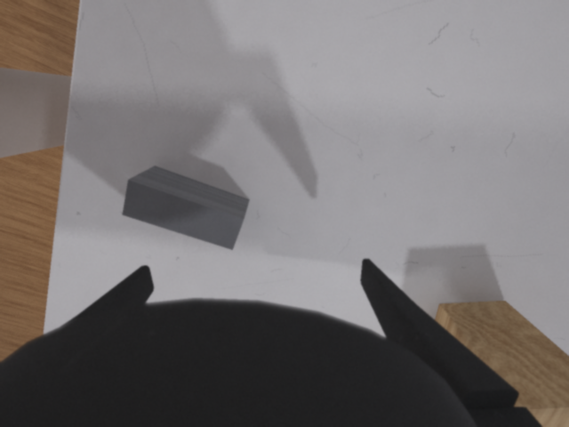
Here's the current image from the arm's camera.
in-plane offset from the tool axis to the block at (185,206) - left by 0.030 meters, then up by 0.027 meters
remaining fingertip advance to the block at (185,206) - 0.010 meters
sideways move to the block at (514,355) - right by 0.127 meters
